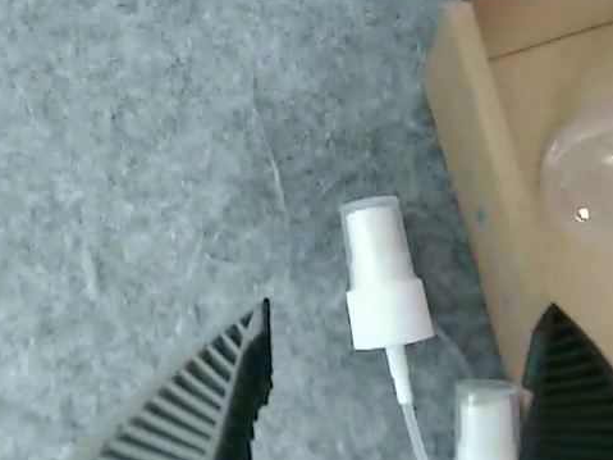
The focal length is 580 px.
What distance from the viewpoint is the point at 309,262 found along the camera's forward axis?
21.3 centimetres

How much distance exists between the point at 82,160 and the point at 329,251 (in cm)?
10.0

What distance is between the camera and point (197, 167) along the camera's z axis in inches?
8.66

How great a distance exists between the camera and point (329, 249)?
21.3cm

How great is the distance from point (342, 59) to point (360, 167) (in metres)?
0.04

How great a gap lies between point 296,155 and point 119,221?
7.1 cm

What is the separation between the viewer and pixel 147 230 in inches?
8.64

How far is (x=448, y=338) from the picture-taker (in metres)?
0.20

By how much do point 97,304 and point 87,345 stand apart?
1.6 centimetres

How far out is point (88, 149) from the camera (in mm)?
225

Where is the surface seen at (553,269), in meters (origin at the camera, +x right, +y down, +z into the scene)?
(0.091, 0.015, 0.209)

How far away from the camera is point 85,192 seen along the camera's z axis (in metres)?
0.22

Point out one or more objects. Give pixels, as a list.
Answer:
- cardboard box [489,176]

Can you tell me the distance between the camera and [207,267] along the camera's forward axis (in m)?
0.22

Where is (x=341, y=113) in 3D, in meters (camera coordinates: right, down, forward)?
(0.013, -0.043, 0.218)
